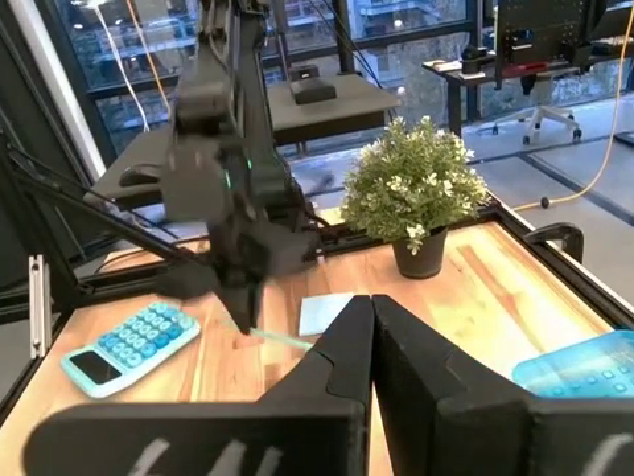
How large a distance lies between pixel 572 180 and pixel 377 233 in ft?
9.497

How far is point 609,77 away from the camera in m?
3.716

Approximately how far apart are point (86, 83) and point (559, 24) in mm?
3316

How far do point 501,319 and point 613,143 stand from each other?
3.664 m

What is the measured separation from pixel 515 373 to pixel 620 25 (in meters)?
2.853

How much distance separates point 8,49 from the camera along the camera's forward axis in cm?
268.3

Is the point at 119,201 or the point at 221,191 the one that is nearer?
the point at 221,191

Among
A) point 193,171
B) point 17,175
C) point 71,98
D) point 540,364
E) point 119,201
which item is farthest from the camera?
point 71,98

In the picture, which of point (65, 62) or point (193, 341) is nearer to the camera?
point (193, 341)

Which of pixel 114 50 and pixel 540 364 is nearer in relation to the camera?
pixel 540 364

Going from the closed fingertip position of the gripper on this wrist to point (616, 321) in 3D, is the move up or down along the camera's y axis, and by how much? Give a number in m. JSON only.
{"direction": "down", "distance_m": 0.078}

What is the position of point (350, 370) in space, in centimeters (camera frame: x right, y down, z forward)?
(0.5, 2.1, 6.6)

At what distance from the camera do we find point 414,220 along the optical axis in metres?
0.543

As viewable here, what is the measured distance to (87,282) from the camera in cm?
75.4

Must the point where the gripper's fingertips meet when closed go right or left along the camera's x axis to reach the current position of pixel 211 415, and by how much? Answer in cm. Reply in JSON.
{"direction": "left", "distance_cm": 2.3}

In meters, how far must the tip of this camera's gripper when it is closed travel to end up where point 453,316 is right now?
0.474

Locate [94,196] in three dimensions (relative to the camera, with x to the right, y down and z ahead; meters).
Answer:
(-0.355, -0.066, 0.694)

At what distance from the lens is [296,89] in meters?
1.194

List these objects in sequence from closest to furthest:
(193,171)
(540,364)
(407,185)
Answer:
(193,171)
(540,364)
(407,185)

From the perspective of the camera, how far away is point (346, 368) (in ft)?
0.220

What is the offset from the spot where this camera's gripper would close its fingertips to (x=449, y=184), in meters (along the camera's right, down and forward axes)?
(0.149, -0.084, 0.410)

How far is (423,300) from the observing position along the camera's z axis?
58.4cm

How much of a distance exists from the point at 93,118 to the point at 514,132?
3.581 meters

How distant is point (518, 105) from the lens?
3.748m

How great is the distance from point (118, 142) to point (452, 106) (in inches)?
105.73

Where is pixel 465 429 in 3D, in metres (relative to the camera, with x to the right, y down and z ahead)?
(0.017, 0.022, 0.049)

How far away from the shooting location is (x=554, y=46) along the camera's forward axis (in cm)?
222.7
